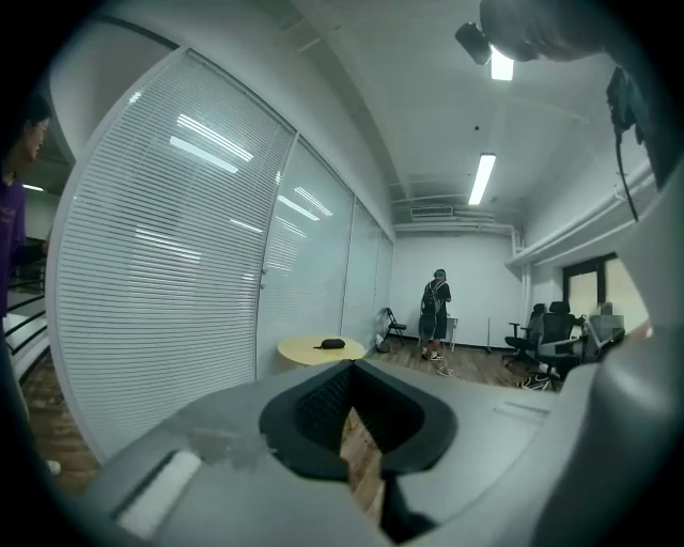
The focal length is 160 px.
How much distance separates the camera from the spot at (440, 337) in m? 2.60
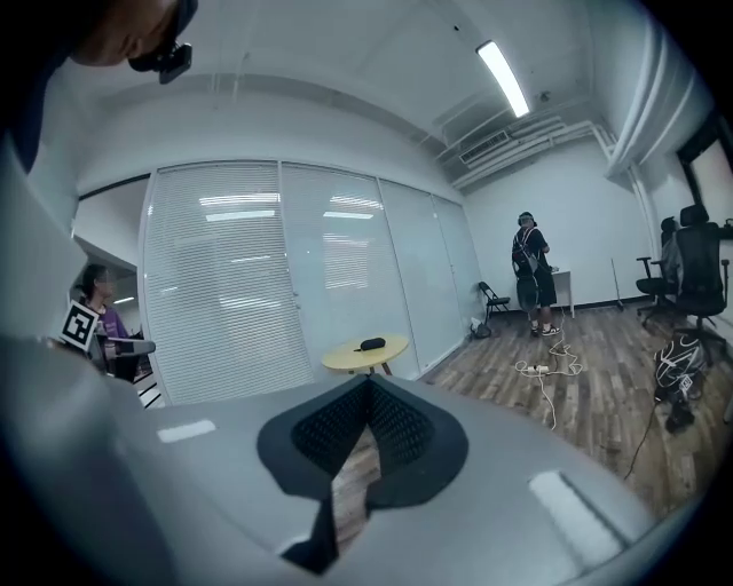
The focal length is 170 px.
How much distance separates the camera from the case near (371, 343) in m? 1.13
